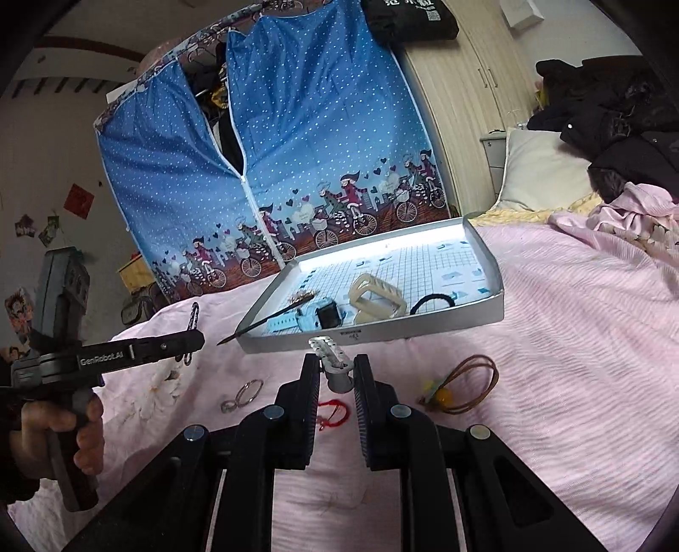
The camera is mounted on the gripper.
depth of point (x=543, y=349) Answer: Point (x=543, y=349) has a depth from the camera of 16.5 cm.
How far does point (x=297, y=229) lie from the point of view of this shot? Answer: Seen from the camera, point (x=297, y=229) lies at a depth of 105.4 cm.
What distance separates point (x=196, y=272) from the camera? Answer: Point (x=196, y=272) is at a depth of 117.2 cm.
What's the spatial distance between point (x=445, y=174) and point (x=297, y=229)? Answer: Going straight from point (x=445, y=174) to point (x=297, y=229) covers 70.5 cm.
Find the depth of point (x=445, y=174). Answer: From where the picture was taken, point (x=445, y=174) is about 100.3 cm away.
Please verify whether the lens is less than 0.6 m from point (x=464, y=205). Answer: no
